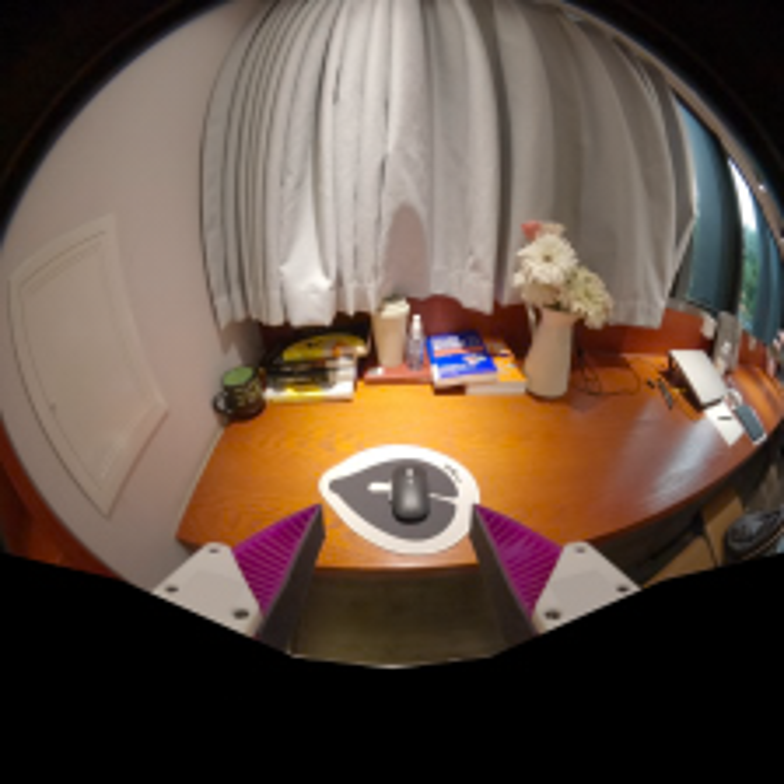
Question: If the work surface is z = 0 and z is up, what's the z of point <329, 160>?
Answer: 51 cm

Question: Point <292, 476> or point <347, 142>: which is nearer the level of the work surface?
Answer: point <292, 476>

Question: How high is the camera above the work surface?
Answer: 42 cm

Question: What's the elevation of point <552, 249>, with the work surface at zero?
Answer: 35 cm

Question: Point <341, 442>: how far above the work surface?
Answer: 0 cm

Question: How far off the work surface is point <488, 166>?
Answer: 50 cm

